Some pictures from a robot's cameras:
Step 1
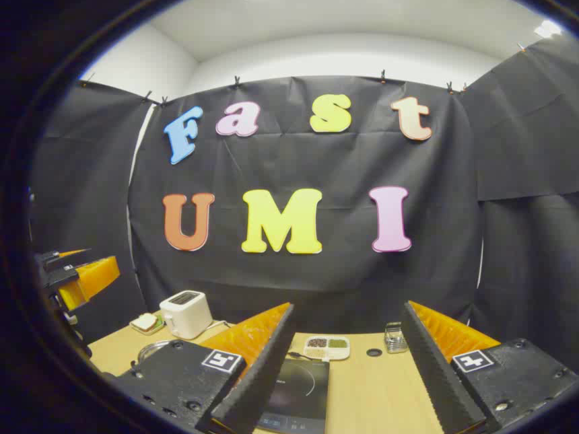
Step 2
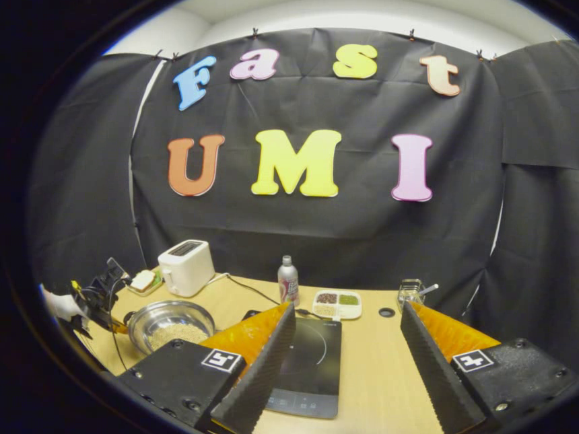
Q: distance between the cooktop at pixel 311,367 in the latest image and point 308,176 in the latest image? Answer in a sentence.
Measured in 3D, the distance from the cooktop at pixel 311,367 in the latest image to point 308,176 in the latest image is 71.6 centimetres.
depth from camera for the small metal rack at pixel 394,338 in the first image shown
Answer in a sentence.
The range from the camera to the small metal rack at pixel 394,338 in the first image shown is 52.8 centimetres.
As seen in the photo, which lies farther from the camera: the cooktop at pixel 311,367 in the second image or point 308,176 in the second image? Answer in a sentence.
In terms of distance to the camera, between the cooktop at pixel 311,367 in the second image and point 308,176 in the second image the larger belongs to point 308,176 in the second image.
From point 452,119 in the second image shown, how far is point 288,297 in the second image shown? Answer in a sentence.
From point 452,119 in the second image shown to point 288,297 in the second image shown it is 102.6 centimetres.
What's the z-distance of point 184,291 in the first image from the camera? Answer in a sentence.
Point 184,291 in the first image has a depth from the camera of 85.8 centimetres.
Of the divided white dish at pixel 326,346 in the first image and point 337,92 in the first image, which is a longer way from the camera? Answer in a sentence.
Seen from the camera, of the divided white dish at pixel 326,346 in the first image and point 337,92 in the first image the further one is point 337,92 in the first image.
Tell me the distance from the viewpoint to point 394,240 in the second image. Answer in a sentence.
The range from the camera to point 394,240 in the second image is 77.6 centimetres.
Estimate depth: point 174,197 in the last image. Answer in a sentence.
Point 174,197 in the last image lies at roughly 96.5 centimetres from the camera.
